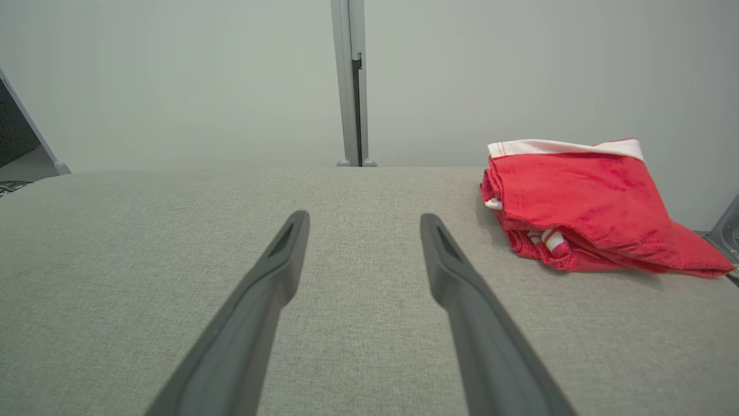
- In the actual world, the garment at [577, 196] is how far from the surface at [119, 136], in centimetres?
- 110.8 cm
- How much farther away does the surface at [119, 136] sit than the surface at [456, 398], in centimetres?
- 63.7 cm
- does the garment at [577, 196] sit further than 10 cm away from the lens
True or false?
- true
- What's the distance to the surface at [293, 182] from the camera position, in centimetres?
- 43.3 cm
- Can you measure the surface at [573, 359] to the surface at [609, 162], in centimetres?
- 22.8 cm
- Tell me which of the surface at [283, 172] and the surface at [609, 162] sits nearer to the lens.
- the surface at [609, 162]
